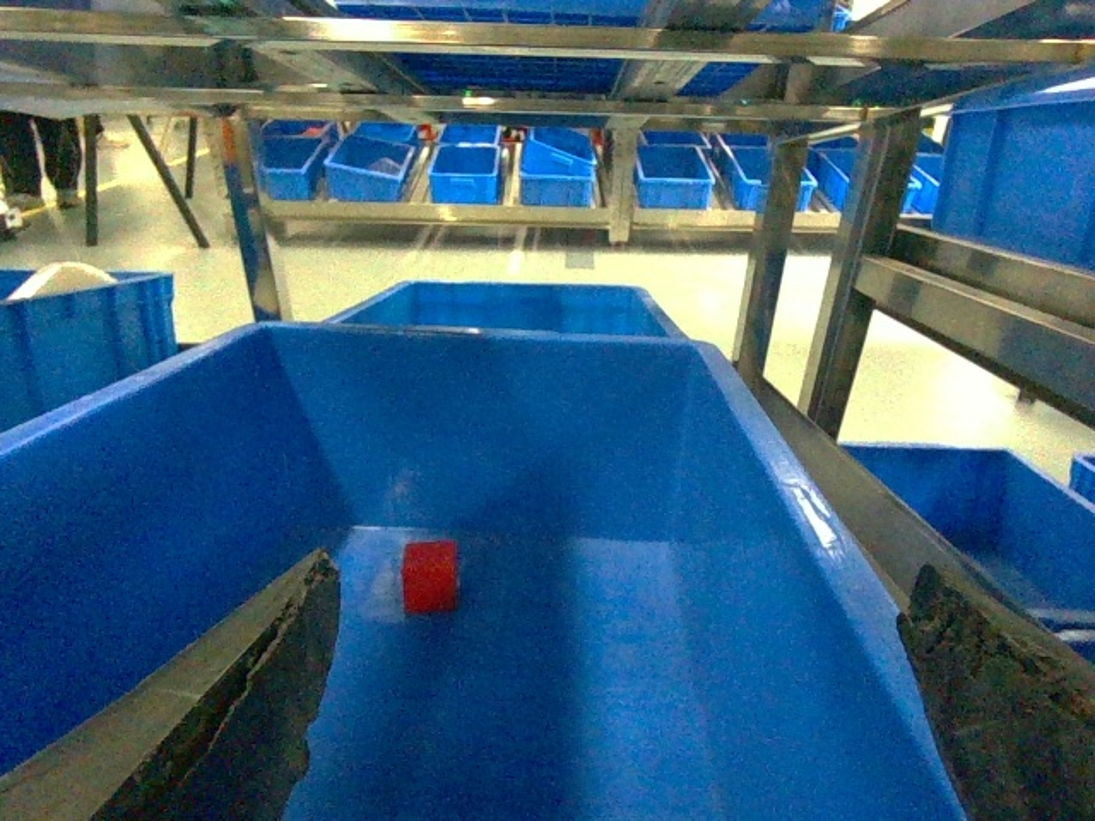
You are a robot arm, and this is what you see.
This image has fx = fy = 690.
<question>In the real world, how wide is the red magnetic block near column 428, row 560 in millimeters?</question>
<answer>35 mm</answer>
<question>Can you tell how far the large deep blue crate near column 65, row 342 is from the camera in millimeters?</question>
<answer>741 mm</answer>
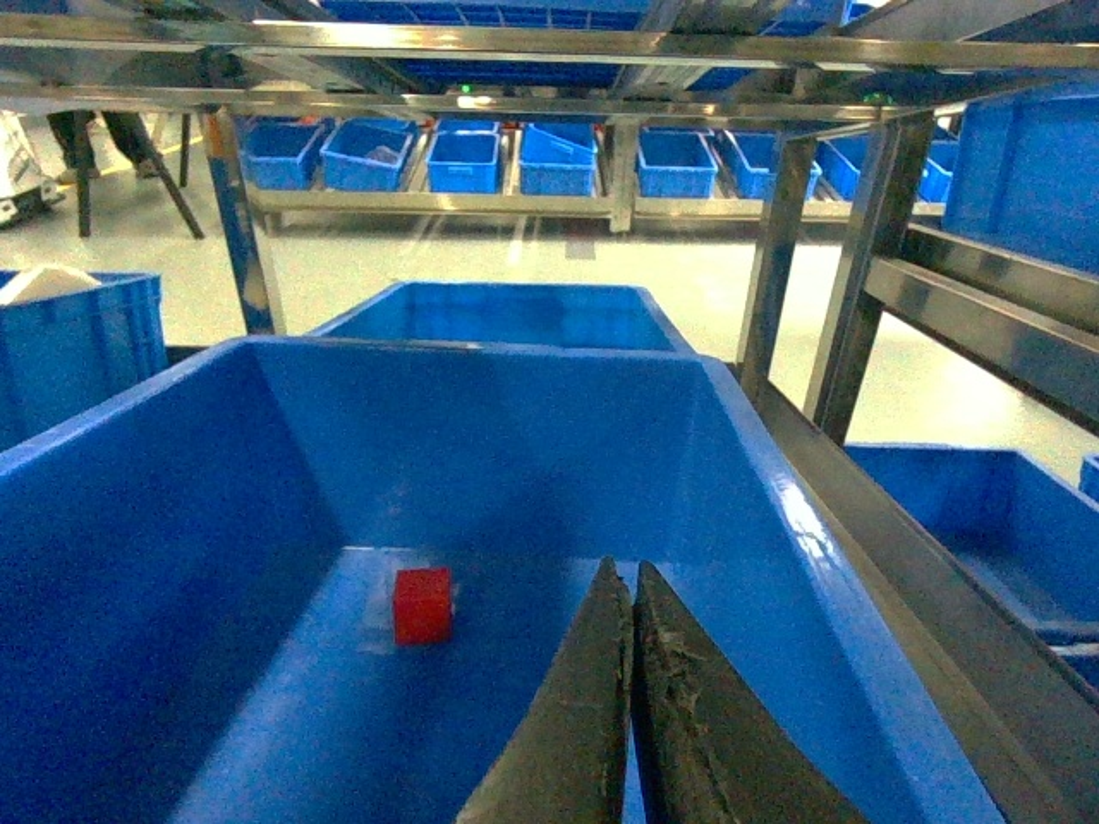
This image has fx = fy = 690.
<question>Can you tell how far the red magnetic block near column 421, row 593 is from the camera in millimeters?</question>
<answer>446 mm</answer>
